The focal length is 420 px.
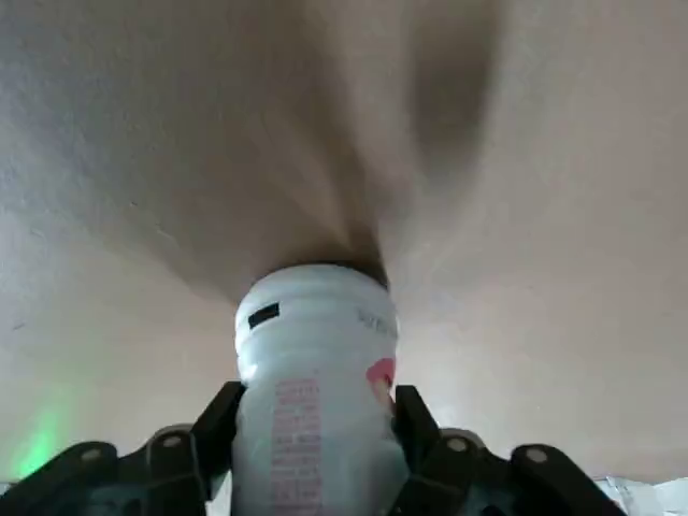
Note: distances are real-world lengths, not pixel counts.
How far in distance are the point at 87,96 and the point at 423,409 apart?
0.120 m

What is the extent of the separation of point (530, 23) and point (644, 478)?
94.3cm

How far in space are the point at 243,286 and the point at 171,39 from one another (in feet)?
0.303

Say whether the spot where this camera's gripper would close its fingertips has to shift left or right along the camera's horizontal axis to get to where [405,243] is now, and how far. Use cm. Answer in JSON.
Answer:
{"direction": "right", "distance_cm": 2.9}

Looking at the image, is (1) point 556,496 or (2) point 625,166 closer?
(1) point 556,496

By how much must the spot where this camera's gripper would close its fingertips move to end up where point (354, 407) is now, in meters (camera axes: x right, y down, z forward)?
(0.011, -0.011, -0.041)

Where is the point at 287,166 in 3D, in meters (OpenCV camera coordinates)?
(-0.016, -0.026, 0.112)

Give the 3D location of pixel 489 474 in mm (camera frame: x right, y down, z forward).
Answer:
(35, 51, 99)

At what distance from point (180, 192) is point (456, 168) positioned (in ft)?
0.255

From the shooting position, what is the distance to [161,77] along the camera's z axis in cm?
9.0

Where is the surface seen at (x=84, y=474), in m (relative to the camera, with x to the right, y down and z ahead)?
(-0.058, 0.047, 0.091)

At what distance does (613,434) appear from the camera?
1.346ft

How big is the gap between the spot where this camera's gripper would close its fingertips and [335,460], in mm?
52

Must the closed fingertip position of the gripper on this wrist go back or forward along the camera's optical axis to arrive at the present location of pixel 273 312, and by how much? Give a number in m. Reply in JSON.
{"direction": "back", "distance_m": 0.020}

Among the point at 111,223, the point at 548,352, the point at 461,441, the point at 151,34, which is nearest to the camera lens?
the point at 151,34

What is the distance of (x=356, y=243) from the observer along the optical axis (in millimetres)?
140

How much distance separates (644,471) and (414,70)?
81.1 centimetres

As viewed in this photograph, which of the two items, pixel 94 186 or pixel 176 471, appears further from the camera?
pixel 94 186

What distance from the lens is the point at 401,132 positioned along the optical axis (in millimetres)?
105

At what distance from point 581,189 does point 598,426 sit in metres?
0.342

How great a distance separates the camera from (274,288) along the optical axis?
14.2 cm

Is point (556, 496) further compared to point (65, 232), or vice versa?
point (65, 232)

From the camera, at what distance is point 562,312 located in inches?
7.43

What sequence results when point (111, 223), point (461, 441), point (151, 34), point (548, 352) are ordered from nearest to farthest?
point (151, 34) < point (461, 441) < point (111, 223) < point (548, 352)

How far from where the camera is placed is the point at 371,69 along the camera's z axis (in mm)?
91

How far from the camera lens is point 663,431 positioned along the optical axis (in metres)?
0.410

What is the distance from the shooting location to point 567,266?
15.8 centimetres
